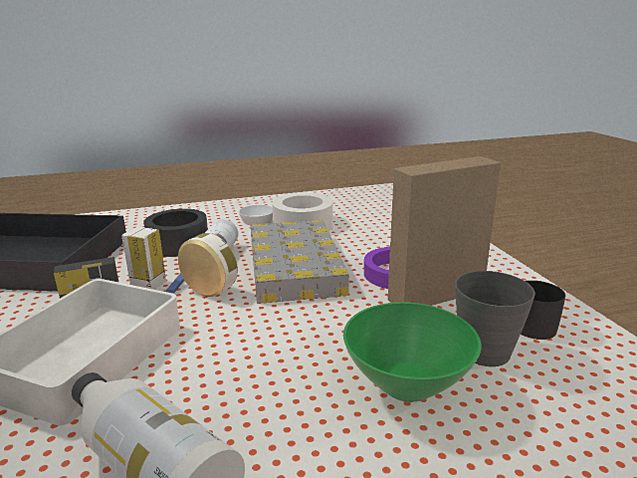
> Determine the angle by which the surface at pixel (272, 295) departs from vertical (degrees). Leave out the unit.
0
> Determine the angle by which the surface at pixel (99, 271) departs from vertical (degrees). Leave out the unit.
1
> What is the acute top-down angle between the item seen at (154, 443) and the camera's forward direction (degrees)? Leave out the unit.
49
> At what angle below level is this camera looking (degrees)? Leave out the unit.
23
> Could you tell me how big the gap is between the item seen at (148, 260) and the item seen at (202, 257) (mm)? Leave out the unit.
35
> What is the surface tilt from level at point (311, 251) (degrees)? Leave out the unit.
0
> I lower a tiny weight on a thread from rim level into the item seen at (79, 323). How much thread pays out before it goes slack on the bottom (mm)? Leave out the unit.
40
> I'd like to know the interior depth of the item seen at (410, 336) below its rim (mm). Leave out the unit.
53
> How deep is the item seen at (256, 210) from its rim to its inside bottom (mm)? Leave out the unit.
19
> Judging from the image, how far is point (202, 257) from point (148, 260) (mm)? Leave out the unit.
87
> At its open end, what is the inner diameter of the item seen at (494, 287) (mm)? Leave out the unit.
79
